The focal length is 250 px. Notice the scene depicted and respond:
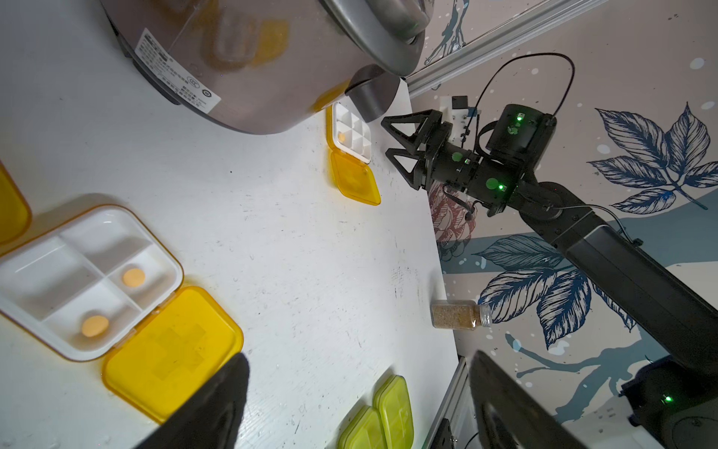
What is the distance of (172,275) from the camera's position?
7.09 inches

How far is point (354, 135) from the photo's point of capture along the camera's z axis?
15.56 inches

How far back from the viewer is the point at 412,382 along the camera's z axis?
45.2cm

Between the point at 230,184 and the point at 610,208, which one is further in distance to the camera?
the point at 610,208

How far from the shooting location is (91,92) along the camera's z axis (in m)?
0.171

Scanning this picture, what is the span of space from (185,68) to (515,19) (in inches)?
26.75

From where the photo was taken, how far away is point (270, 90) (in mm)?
174

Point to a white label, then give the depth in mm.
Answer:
(175,70), 163 mm

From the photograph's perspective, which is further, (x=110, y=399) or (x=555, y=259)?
(x=555, y=259)

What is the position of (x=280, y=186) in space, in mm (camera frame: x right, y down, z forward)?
(-87, -35, 286)

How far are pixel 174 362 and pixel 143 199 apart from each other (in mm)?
113

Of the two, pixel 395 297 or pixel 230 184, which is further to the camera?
pixel 395 297

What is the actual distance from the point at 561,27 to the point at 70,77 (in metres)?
0.771

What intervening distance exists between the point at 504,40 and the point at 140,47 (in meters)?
0.694

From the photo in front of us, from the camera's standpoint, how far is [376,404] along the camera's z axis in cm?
34.8

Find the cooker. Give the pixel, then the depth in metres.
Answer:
(252, 90), 0.173 metres

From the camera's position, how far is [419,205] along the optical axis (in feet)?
2.007

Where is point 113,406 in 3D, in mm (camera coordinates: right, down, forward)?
(-151, 109, 156)

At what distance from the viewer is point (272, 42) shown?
0.141 metres
